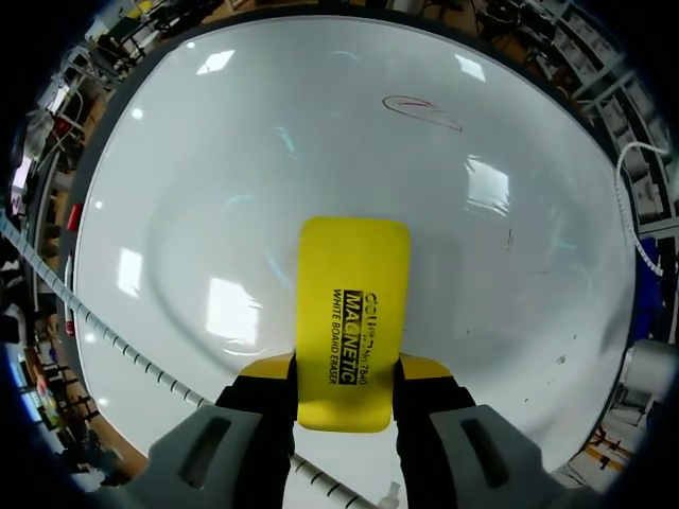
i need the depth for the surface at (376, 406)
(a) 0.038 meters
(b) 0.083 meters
b
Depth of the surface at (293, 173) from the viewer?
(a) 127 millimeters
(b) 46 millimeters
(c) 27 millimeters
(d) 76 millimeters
a
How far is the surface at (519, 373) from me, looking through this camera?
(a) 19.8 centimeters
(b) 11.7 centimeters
b
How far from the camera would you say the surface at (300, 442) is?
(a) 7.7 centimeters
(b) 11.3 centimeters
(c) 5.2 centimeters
b
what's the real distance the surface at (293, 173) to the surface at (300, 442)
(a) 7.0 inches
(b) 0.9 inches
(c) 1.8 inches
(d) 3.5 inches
a
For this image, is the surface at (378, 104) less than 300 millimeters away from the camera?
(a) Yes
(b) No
a
